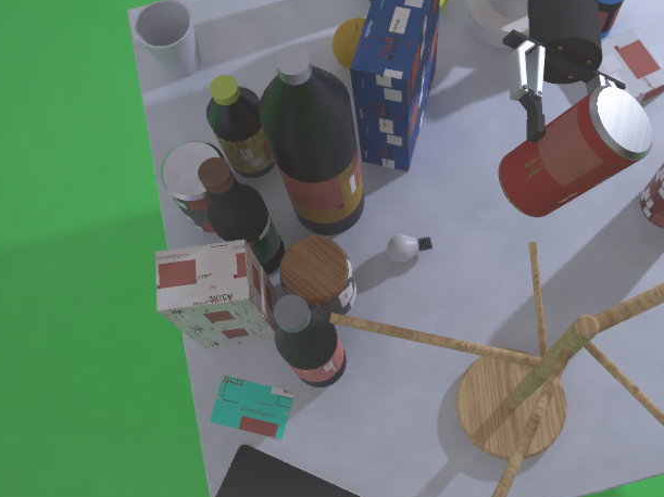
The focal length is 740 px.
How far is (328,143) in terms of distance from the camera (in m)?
0.689

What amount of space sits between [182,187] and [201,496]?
836 mm

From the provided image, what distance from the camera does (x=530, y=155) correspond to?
611mm

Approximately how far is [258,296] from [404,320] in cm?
19.4

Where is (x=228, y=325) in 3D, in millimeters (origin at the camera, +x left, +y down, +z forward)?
(108, 80, 784)

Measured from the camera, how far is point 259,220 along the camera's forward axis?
766 mm

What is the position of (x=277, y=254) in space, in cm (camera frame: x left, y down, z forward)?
(6.3, 0.7, 86.8)

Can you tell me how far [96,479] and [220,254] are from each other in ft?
3.110

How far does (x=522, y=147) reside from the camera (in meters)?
0.629

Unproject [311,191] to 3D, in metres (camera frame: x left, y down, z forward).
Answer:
(0.022, -0.060, 0.779)

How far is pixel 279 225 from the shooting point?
91.4cm

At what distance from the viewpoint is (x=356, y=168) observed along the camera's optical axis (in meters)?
0.798

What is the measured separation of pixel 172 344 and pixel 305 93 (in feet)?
3.328

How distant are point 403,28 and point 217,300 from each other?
0.329 m

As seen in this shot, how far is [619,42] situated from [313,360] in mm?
577

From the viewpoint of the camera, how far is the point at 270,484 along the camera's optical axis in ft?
2.644

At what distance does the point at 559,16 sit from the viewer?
0.645 metres

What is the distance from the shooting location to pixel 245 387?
2.791ft
